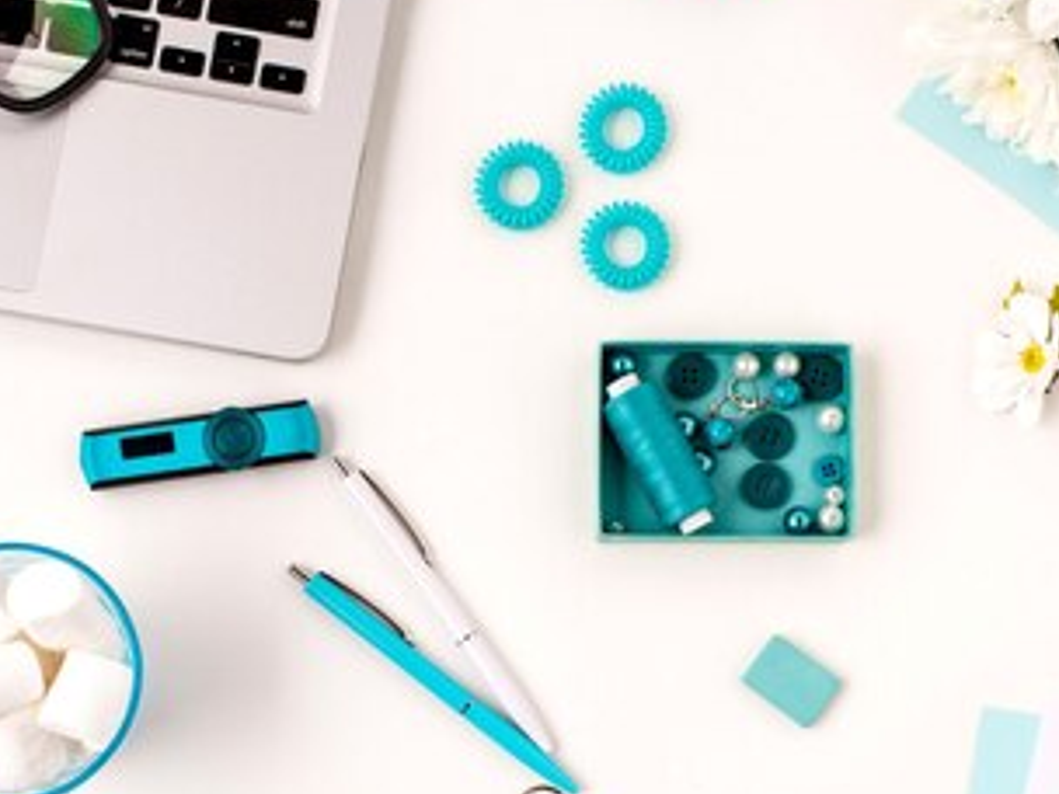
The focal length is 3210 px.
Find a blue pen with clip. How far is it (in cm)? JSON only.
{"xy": [426, 673], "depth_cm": 120.3}
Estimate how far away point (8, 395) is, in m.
1.209
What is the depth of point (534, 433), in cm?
121.9
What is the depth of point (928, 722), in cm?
122.0
